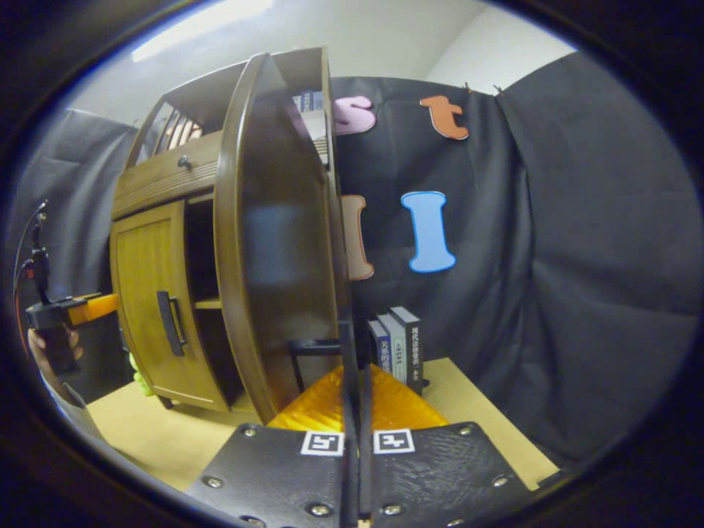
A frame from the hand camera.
The spot at pixel [415, 130] is at a depth of 66.0 cm.
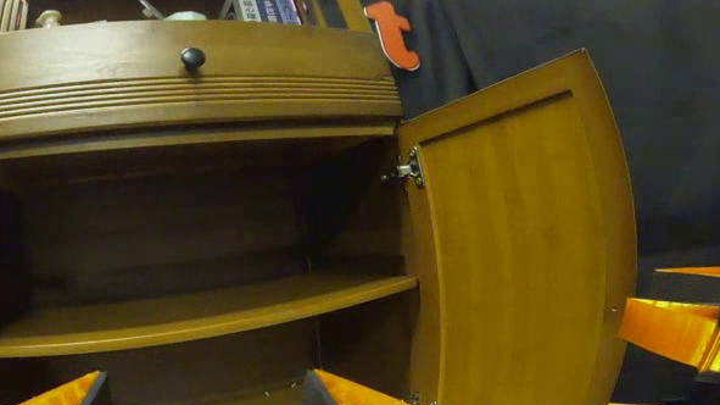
The spot at pixel [322, 178] is at a depth of 68.7 cm.
